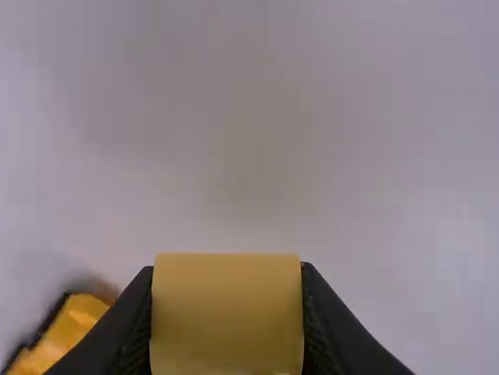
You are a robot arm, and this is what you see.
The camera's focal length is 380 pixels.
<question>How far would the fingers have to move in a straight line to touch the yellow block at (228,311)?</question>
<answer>18 mm</answer>
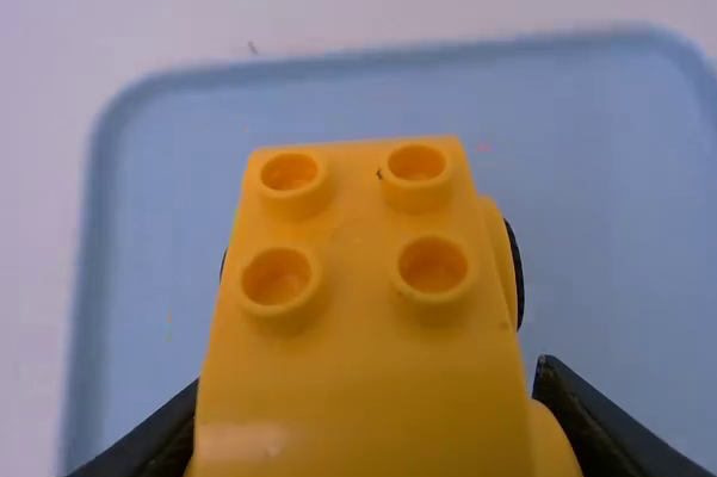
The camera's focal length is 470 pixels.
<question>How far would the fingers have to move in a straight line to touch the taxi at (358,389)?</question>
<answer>47 mm</answer>
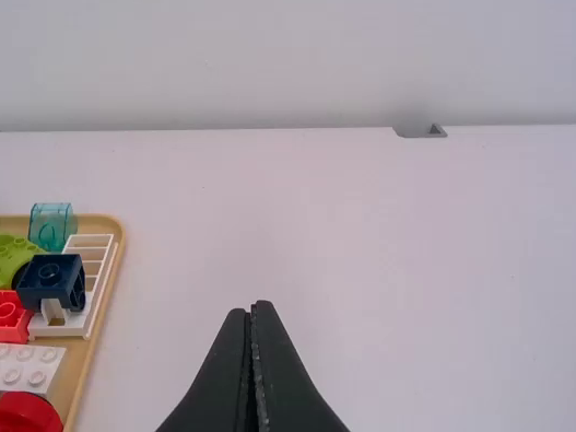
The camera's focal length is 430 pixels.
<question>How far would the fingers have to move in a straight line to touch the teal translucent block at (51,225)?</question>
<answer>324 mm</answer>
